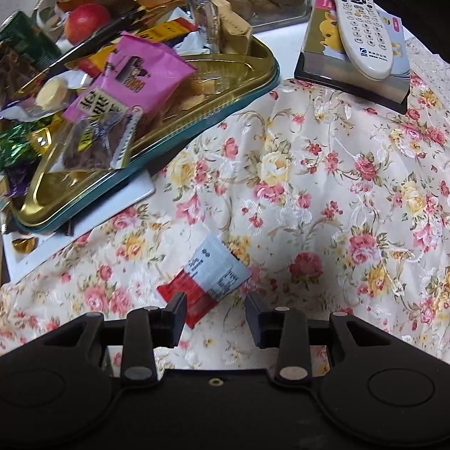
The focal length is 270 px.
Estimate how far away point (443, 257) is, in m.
0.183
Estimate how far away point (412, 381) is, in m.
0.044
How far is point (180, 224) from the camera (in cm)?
23.8
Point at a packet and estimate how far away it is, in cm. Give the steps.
Location: (214, 273)
Opposite edges: (185, 265), (220, 300)
Span in the image = √((220 − 185)² + (300 − 265)²) = 49 px
True span ≈ 4.1 cm
Depth = focal length × true span ÷ span in the image = 270 × 4.1 ÷ 49 = 22.6 cm
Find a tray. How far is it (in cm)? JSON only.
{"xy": [56, 196], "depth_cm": 20.4}
